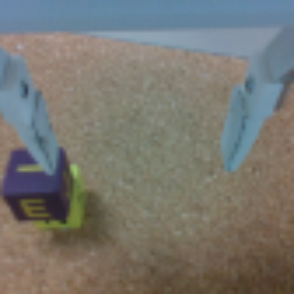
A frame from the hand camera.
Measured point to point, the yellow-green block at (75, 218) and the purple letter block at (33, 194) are six centimetres apart.
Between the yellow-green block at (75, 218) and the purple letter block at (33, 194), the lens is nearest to the purple letter block.
